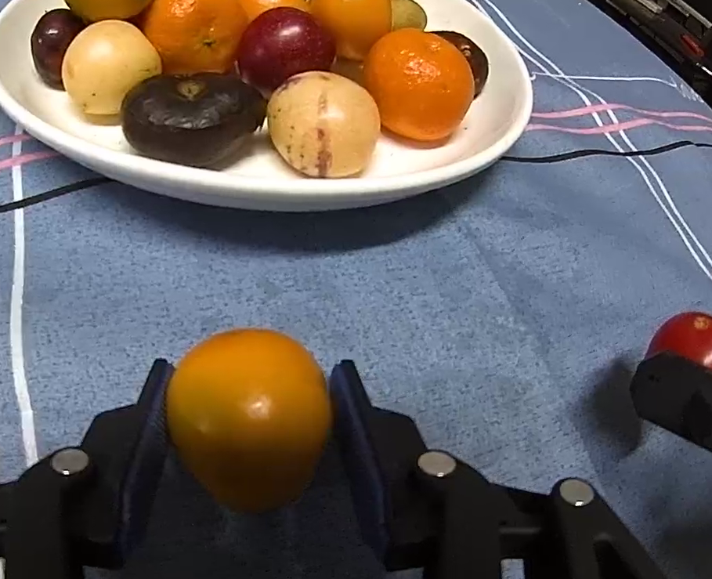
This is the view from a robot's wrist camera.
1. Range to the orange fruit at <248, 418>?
Roughly 91 mm.
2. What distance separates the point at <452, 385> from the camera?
Roughly 140 mm.
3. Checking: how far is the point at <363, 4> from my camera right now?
That's 172 mm.
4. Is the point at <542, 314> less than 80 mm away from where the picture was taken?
no
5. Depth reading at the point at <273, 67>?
About 164 mm from the camera.
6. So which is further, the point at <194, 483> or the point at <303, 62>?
I think the point at <303, 62>.
